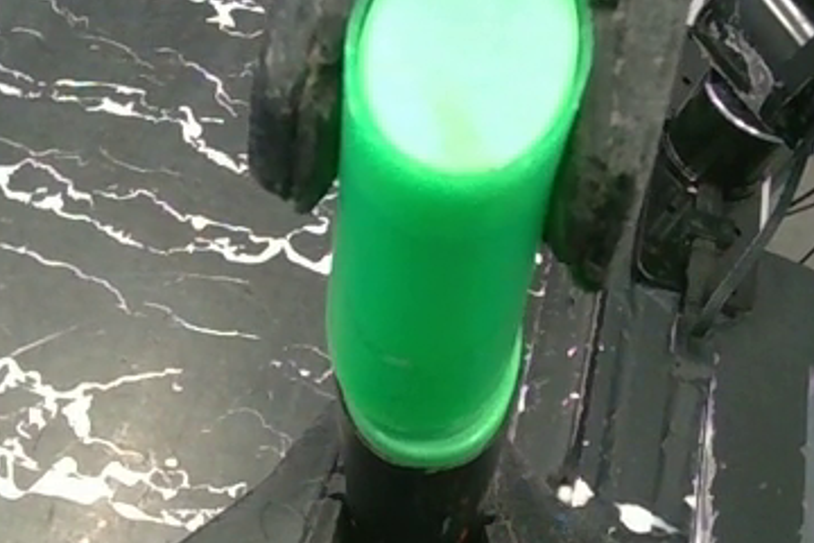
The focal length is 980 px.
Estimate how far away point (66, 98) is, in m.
0.495
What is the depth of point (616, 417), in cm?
48.8
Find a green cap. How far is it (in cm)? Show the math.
Location: (469, 37)
Opposite edges: (339, 160), (546, 207)
Apparent size = √((546 - 339)² + (207 - 160)²) = 212 px
Physical size ≈ 1.4 cm
Depth = focal length × physical size / apparent size = 980 × 1.4 / 212 = 6.5 cm
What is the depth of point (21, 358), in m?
0.427
